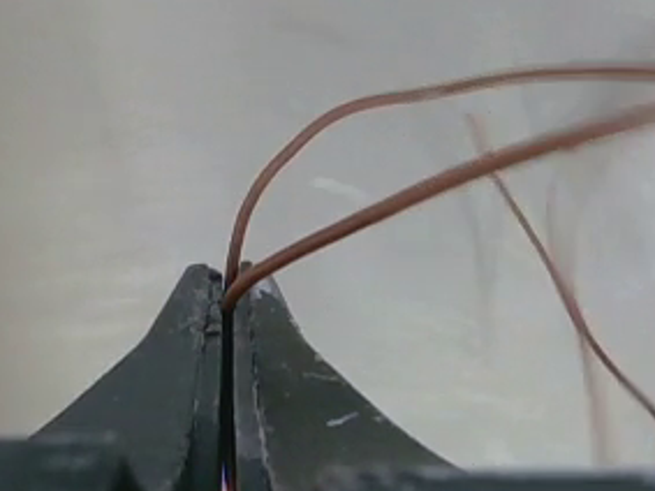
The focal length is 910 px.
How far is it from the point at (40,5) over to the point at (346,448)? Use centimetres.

30.9 cm

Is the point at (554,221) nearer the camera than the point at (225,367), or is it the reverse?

the point at (225,367)

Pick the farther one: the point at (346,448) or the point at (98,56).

the point at (98,56)

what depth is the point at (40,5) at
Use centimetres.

31.1 cm

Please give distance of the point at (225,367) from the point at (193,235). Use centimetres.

22.5 cm

